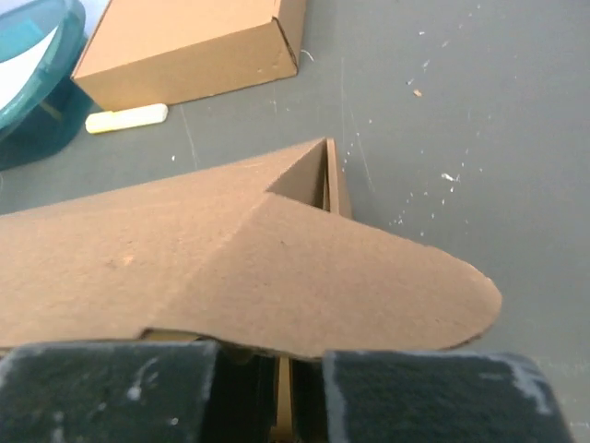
How much more must the gripper move forward for its fingers to be level with the yellow marker at pixel (103, 122)? Reply in plain English. Only counting the approach direction, the yellow marker at pixel (103, 122) is forward of the fingertip plane by 0.30 metres.
In this picture, the yellow marker at pixel (103, 122) is left of the gripper or right? Reply in plain English. Measured against the claw, the yellow marker at pixel (103, 122) lies left.
After going 0.62 metres forward, am I still short of the box at pixel (172, 51)? True or false? False.
Tell me the sideways distance I'd have to cover to line up with the box at pixel (172, 51). Reply in plain English. Taken left-right from the claw, the box at pixel (172, 51) is located 0.12 metres left.
